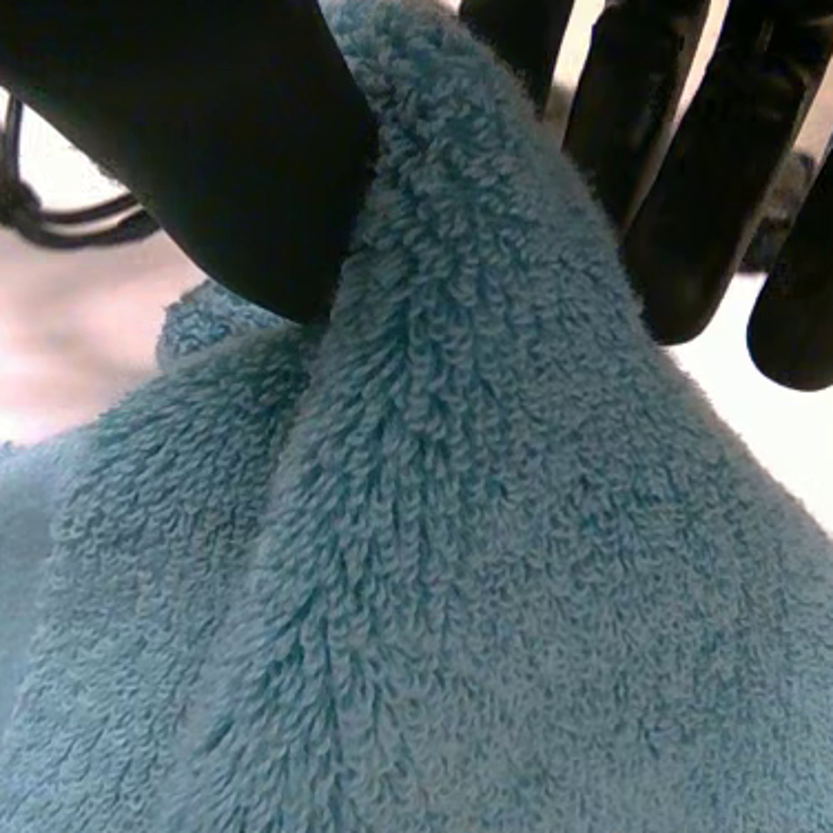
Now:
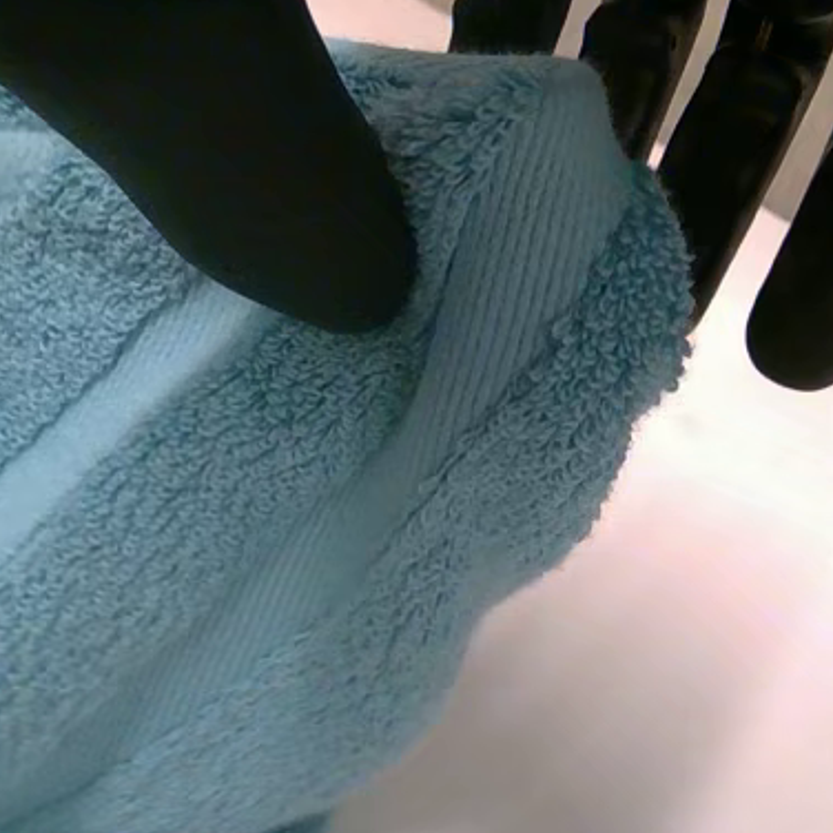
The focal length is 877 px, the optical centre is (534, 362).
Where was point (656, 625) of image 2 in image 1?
out of view
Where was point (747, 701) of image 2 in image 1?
out of view
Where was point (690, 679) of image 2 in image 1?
out of view
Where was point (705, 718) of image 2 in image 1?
out of view
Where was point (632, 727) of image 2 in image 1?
out of view
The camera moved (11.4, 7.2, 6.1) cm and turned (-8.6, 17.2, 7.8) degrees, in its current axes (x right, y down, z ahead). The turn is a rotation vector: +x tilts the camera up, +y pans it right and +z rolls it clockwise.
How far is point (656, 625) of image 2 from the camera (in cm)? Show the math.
In image 1: out of view, so can't triangulate
Estimated depth ≈ 34.6 cm
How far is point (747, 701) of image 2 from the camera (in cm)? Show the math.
In image 1: out of view, so can't triangulate
Estimated depth ≈ 33.3 cm
